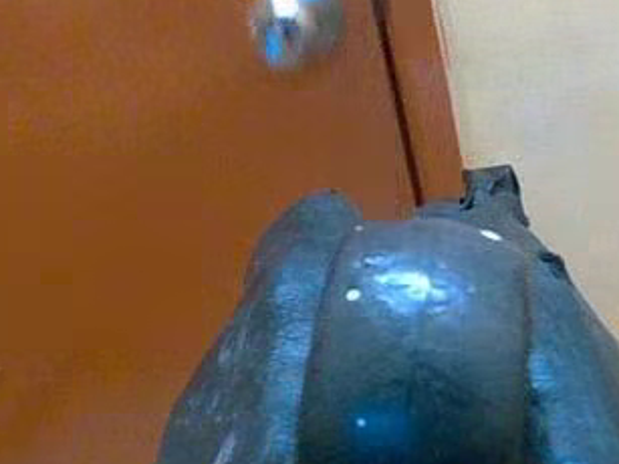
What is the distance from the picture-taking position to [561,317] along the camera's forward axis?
0.223 feet

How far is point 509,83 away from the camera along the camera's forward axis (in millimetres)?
551

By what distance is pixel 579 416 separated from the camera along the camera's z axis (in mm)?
61

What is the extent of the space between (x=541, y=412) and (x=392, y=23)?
1.603 feet

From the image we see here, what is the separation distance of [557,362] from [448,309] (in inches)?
0.44

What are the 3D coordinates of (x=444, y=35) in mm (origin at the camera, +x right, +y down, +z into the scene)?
(93, -135, 552)

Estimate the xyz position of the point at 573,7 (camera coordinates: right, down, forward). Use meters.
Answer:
(0.169, -0.144, 0.510)

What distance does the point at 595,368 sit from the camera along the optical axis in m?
0.065

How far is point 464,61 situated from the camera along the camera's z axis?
0.557m

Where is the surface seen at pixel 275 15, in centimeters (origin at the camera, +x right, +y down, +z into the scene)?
(-2.3, -15.1, 56.0)

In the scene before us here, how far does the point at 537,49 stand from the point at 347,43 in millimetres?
126

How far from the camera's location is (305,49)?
1.845 feet

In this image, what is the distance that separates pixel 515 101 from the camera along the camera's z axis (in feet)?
1.820

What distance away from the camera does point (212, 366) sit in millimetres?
70

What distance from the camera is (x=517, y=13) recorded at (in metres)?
0.525
